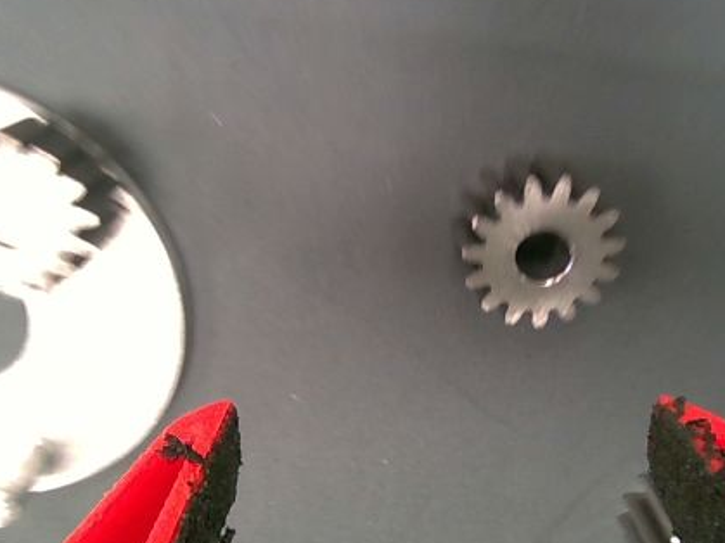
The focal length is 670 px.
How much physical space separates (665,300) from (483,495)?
91 mm

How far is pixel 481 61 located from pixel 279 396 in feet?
0.389

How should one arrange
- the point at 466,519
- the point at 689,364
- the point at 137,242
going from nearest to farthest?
the point at 137,242, the point at 689,364, the point at 466,519

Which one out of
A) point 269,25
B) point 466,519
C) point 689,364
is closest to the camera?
point 269,25

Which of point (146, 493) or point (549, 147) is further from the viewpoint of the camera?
point (549, 147)

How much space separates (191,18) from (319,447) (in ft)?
0.449

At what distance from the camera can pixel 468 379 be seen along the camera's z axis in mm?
210

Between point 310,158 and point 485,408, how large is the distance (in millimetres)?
99

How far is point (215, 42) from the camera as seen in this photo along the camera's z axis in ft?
0.543

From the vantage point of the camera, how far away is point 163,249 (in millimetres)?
185

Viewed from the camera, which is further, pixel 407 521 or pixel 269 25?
pixel 407 521

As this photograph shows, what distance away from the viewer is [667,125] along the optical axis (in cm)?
17.2

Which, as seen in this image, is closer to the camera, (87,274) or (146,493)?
(146,493)

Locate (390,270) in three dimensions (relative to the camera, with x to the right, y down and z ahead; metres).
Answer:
(0.008, 0.000, 0.193)

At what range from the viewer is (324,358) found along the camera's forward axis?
0.677ft

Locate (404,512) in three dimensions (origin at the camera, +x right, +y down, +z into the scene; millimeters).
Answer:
(15, 84, 234)

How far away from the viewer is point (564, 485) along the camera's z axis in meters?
0.229

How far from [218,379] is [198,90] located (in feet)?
0.292

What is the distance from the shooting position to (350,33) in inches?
6.44

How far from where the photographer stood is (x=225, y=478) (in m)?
0.087

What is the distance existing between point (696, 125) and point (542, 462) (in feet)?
0.392

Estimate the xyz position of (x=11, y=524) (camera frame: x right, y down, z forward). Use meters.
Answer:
(-0.121, 0.088, 0.237)

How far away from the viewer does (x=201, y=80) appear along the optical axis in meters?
0.170
